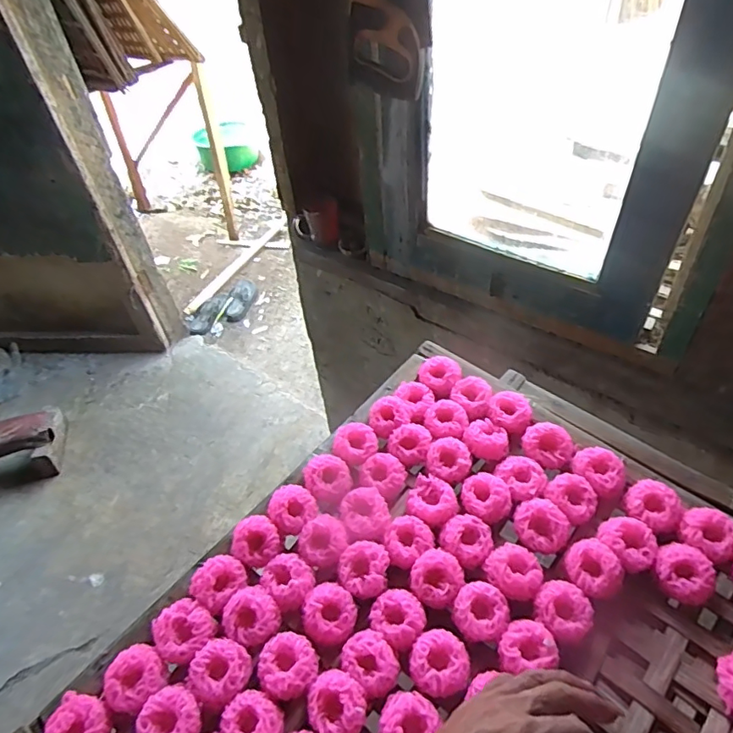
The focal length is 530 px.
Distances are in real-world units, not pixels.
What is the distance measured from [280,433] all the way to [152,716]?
1.352m

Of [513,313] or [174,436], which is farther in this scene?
[174,436]

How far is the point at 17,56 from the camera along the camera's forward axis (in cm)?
121.9

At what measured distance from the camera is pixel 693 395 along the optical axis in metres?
0.782

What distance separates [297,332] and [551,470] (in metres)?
1.576

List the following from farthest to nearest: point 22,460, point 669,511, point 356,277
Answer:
point 22,460 → point 356,277 → point 669,511

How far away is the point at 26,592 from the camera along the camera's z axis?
60.90 inches

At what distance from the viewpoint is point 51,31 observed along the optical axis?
1.235 meters

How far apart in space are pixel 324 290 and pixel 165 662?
2.625 ft

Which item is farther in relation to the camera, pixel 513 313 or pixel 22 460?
pixel 22 460

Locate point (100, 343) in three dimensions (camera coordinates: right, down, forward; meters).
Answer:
(-1.089, -0.095, 2.176)

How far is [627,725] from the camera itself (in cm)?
44.7

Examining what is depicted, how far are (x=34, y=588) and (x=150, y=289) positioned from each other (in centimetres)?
100.0

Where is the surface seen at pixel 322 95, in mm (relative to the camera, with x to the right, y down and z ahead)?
(-76, -465, 912)

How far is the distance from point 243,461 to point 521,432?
1.238 meters

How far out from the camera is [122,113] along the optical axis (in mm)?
2236

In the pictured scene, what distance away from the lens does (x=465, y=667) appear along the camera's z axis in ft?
1.539

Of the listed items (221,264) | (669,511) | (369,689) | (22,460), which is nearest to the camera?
(369,689)

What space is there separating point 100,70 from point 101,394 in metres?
1.104

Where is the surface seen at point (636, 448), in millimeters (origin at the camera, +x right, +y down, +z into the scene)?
(317, 96, 623)

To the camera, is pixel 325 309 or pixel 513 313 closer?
pixel 513 313

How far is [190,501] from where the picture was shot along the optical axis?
1.665 metres

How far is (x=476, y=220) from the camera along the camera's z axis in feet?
4.345
